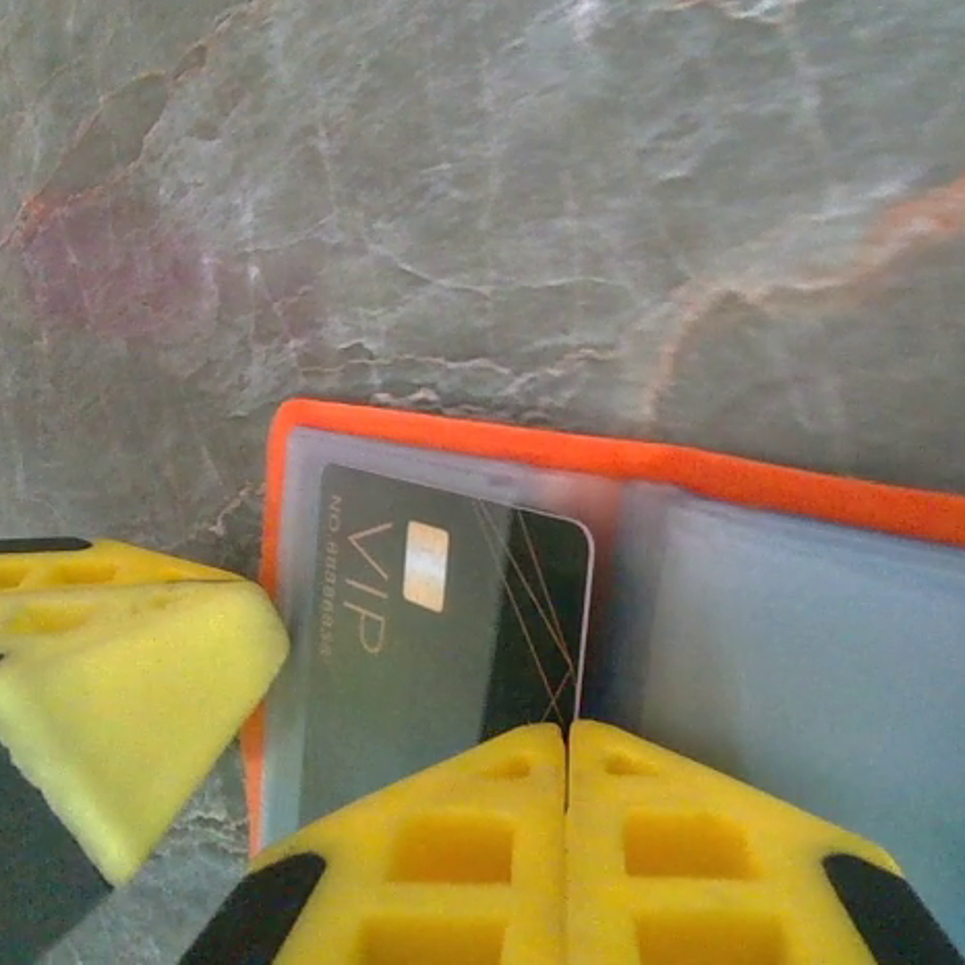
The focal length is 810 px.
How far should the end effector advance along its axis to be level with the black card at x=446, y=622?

0.8 inches

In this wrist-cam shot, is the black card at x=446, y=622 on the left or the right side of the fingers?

Left

